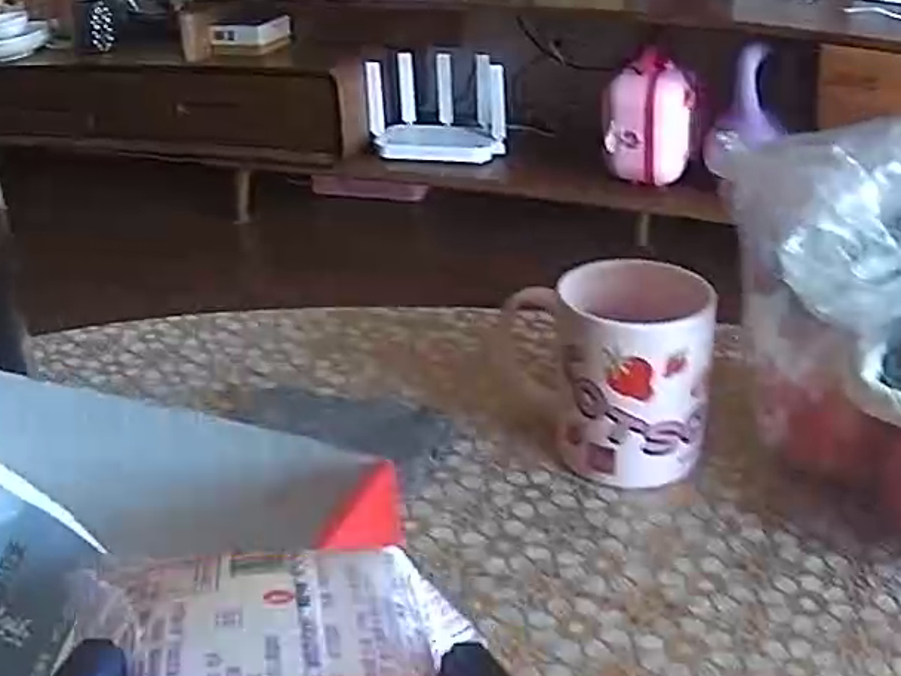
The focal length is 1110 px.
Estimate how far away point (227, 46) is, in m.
2.034
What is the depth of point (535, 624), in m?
0.467
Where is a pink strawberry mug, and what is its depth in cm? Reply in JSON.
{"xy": [611, 325], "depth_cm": 50.3}
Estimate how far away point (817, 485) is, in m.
0.523
